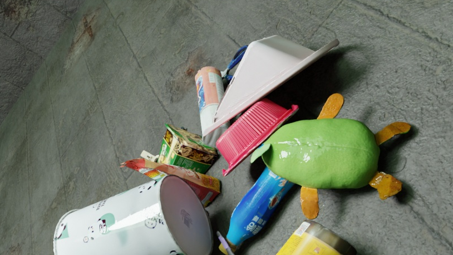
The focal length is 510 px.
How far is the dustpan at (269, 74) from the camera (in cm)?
102.7
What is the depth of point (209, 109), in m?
1.196
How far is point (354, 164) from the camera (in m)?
0.807
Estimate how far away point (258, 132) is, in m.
0.965
